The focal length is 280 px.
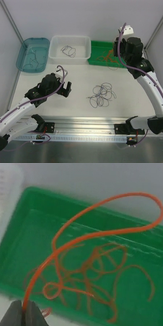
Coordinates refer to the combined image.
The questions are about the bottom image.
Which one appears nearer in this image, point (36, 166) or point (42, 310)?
point (42, 310)

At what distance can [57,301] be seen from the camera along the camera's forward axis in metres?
0.544

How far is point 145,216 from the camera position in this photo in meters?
0.660

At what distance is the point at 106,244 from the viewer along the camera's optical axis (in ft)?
2.097

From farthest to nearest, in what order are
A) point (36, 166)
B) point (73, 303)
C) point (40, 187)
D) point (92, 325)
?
point (40, 187) → point (36, 166) → point (73, 303) → point (92, 325)

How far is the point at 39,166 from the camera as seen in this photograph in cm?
58.9

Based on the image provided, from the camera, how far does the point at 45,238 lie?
2.050 ft

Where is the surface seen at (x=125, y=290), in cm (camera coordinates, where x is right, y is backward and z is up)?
(8.7, -58.5, -9.3)

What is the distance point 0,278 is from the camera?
55.2cm

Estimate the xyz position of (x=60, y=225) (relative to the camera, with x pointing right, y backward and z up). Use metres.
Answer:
(-0.049, -0.651, 0.043)

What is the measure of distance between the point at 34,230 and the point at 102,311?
232 mm

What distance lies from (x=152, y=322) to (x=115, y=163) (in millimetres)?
305

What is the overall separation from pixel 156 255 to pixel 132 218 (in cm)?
10.0

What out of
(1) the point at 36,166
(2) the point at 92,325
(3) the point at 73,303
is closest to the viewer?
(2) the point at 92,325

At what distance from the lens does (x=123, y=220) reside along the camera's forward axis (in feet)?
2.019

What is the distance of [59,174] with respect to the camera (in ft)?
1.972

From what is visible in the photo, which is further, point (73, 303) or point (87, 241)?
point (87, 241)

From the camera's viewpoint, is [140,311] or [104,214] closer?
[140,311]

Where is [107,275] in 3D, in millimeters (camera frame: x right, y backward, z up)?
(51, -597, -64)

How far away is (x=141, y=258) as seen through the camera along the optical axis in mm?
635

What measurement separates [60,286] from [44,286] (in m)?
0.033

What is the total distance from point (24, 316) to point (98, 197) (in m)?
0.537

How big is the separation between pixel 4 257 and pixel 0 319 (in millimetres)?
131
